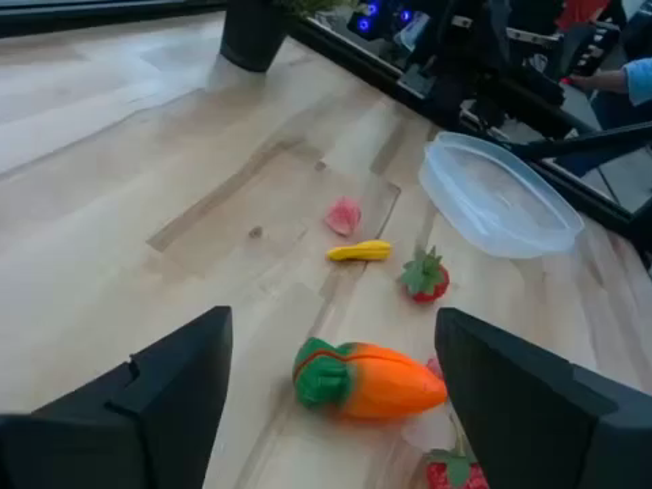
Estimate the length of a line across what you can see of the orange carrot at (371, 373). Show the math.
True size ≈ 4.1 cm
Edges: (366, 421), (374, 346)
Apparent size = √((374 − 366)² + (421 − 346)²) = 75 px
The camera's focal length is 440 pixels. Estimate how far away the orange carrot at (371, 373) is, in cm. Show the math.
Distance from the camera = focal length × true size ÷ apparent size = 440 × 4.1 ÷ 75 = 24.1 cm
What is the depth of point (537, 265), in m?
0.486
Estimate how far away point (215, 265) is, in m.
0.293
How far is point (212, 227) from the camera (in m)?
0.317
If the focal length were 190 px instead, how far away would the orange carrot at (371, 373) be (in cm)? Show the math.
Distance from the camera = focal length × true size ÷ apparent size = 190 × 4.1 ÷ 75 = 10.4 cm
